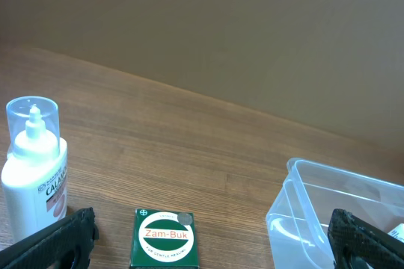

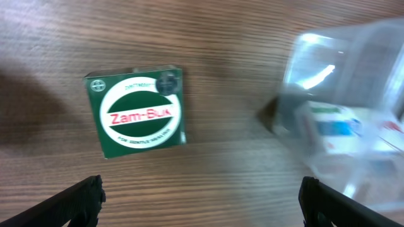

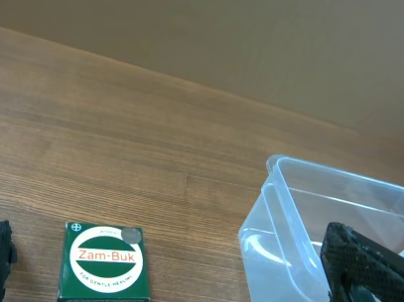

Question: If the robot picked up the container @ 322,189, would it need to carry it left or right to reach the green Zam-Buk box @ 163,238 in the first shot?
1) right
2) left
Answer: 2

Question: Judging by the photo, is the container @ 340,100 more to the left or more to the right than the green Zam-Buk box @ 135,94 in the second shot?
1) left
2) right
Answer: 2

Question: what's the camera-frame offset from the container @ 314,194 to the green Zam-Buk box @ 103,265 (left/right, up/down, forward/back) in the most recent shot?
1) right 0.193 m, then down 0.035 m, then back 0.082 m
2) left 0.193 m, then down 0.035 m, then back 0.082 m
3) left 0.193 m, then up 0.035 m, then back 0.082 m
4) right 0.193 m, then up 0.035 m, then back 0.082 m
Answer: 2

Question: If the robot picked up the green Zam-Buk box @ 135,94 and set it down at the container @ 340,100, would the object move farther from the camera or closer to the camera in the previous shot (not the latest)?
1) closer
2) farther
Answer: 2

